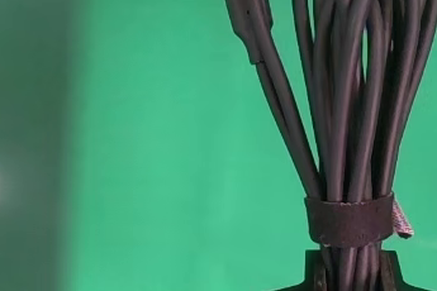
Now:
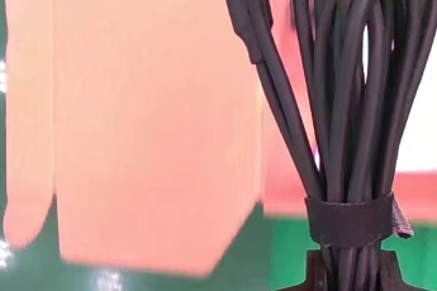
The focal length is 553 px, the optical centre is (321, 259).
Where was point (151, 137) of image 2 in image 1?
out of view
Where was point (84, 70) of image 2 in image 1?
out of view
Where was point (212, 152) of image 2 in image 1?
out of view
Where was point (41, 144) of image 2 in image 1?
out of view
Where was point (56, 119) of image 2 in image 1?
out of view
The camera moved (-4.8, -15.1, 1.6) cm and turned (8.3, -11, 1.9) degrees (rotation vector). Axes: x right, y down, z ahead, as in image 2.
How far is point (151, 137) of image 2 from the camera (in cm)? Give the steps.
Same point in image 1: out of view, so can't triangulate
Depth by eye: about 32.6 cm
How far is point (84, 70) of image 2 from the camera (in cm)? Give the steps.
Same point in image 1: out of view, so can't triangulate
Depth by eye: about 35.1 cm
